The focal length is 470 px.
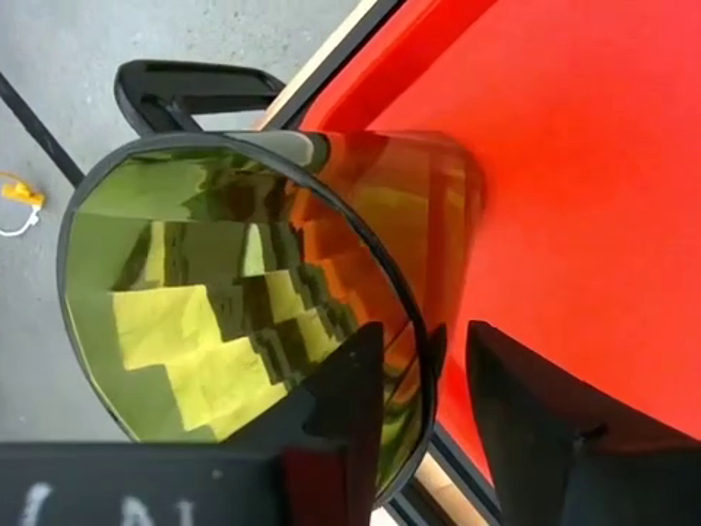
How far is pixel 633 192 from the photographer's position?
19.6cm

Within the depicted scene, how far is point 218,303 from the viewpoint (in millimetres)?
146

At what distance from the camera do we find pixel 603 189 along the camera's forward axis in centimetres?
20.0

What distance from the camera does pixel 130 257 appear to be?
0.130 m

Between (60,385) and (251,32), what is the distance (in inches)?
62.39

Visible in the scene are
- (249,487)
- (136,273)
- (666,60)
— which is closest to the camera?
(249,487)

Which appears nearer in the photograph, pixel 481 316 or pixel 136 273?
pixel 136 273

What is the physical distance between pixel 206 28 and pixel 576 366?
3.921 ft

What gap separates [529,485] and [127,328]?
110mm

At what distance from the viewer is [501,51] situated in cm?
19.8

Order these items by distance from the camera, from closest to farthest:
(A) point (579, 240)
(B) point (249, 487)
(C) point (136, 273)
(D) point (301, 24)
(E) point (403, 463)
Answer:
(B) point (249, 487), (E) point (403, 463), (C) point (136, 273), (A) point (579, 240), (D) point (301, 24)

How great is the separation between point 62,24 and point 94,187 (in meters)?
1.529

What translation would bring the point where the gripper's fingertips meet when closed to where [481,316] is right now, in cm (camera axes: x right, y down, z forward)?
(5.0, 0.8, 13.5)

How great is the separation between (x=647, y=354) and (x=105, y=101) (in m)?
1.477

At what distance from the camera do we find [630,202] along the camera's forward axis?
198mm

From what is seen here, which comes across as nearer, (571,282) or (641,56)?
(641,56)

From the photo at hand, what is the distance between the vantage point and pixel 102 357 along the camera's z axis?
0.131m

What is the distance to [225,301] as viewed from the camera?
5.81 inches

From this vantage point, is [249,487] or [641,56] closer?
[249,487]

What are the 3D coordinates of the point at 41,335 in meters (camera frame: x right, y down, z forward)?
(-1.162, 0.274, 1.857)

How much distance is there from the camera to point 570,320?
8.88 inches

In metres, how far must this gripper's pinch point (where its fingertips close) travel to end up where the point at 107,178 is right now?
0.082

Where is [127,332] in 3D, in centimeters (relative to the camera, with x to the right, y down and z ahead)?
(-6.1, 1.9, 13.4)

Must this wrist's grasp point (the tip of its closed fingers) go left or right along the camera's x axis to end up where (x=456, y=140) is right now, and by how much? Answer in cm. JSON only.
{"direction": "right", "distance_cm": 3.1}

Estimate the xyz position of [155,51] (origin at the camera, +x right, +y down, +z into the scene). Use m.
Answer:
(-0.490, -0.534, 1.231)

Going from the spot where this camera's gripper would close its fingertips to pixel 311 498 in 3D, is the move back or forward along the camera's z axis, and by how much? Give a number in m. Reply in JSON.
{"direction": "back", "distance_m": 0.067}
